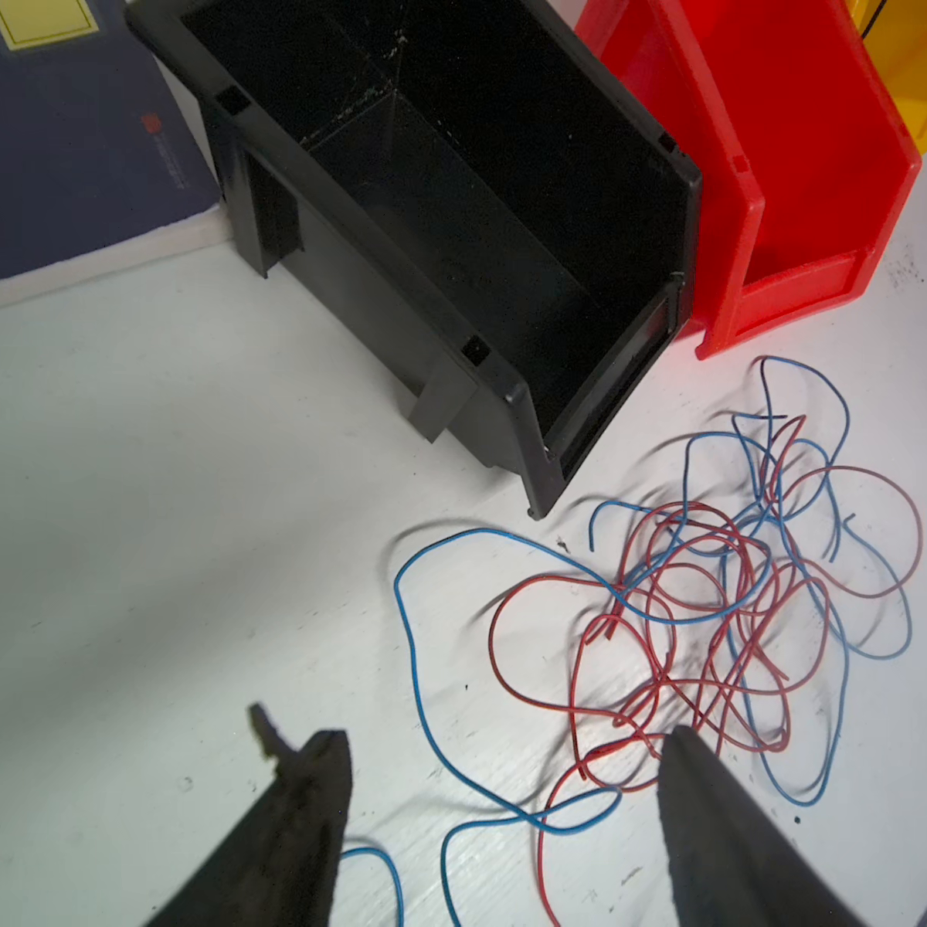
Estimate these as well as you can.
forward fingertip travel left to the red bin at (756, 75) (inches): 11
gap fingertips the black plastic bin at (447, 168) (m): 0.23
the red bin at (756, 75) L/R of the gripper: right
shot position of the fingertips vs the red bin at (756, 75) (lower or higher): lower
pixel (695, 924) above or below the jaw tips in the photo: below
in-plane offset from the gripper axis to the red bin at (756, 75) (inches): right by 5 and up by 5
